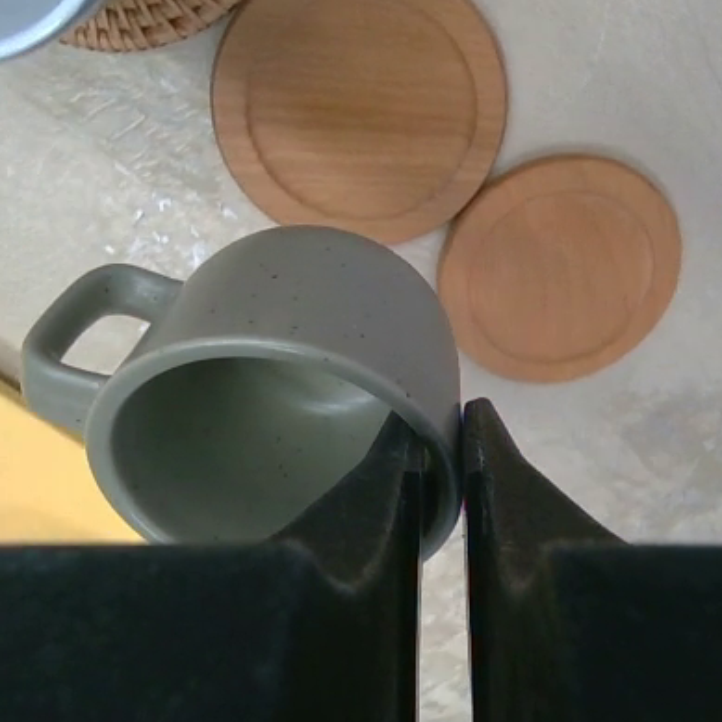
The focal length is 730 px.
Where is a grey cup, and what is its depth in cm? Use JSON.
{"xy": [271, 398], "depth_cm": 16.7}
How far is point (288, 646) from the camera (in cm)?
3.3
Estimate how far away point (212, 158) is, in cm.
22.8
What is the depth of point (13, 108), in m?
0.211
